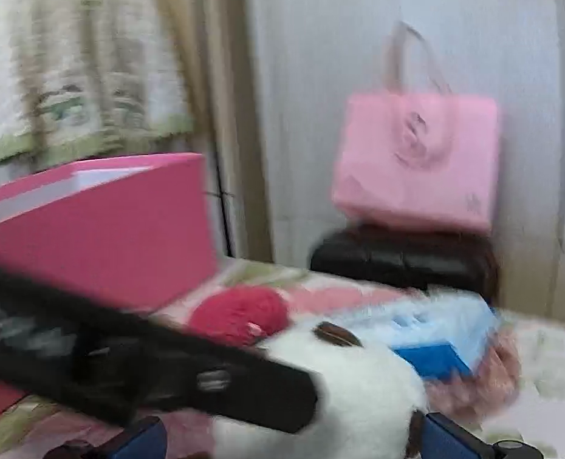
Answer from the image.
Q1. I'm trying to figure out if the spot at (x=220, y=303) or the spot at (x=372, y=163) is closer to the camera. Which? Tell me briefly.
A1. The spot at (x=220, y=303) is nearer.

Q2. how far the spot at (x=220, y=303) from the spot at (x=544, y=301)
Roughly is fine. Tell me briefly.
A2. Straight line: 35 inches.

Q3. From the camera's point of view, which is nearer: the spot at (x=16, y=435) or the spot at (x=544, y=301)? Tell me briefly.
A3. The spot at (x=16, y=435), I think.

Q4. Need the farther of the spot at (x=152, y=71) and the spot at (x=129, y=253) from the camera. Tell me briefly.
A4. The spot at (x=152, y=71) sits farther back.

Q5. Give me the range from the camera to the spot at (x=476, y=385). Roughly is fine. Tell me briefly.
A5. 7 inches, roughly.

Q6. How far would I have to move to get from the spot at (x=372, y=163) to the spot at (x=16, y=435) in a straight line? Roughly is fine. Tell me briefly.
A6. My estimate is 31 inches.

Q7. Please compute the straight-line distance between the spot at (x=129, y=253) and the spot at (x=152, y=71). Roughly is fine. Tell me briefly.
A7. Around 39 inches, point to point.

